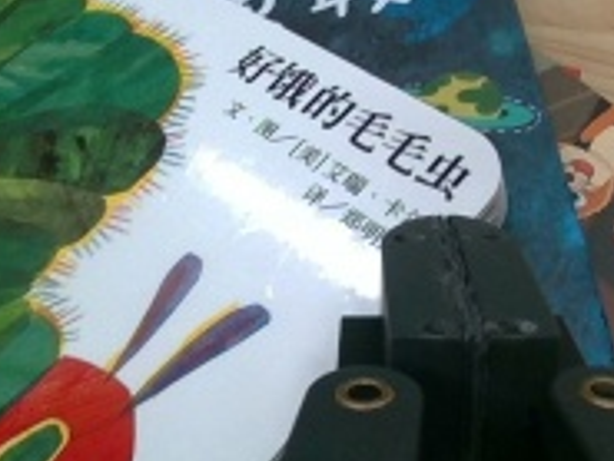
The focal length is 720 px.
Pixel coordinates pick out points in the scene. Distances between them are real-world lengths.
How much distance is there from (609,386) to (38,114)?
116 millimetres

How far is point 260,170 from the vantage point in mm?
123

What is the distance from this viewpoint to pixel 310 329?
0.105m

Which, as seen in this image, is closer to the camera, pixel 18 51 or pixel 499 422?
pixel 499 422

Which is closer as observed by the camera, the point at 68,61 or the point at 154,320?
the point at 154,320

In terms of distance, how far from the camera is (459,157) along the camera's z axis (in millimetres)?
113

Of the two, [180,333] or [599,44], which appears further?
[599,44]

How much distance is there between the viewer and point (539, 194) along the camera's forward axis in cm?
11.8

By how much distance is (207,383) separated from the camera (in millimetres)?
105

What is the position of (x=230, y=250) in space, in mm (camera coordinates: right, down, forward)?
(-12, 3, 116)

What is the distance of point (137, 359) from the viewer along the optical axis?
11.1 centimetres

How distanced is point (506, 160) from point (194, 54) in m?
0.063

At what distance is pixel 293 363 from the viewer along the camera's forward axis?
0.103 m

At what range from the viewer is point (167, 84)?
13.9 cm

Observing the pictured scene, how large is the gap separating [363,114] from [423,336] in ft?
0.196

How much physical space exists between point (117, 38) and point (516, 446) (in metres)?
0.114

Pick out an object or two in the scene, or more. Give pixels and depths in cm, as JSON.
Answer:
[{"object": "dark blue book", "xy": [413, 21], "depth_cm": 14.8}]

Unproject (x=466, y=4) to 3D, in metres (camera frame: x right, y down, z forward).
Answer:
(0.033, -0.046, 0.146)
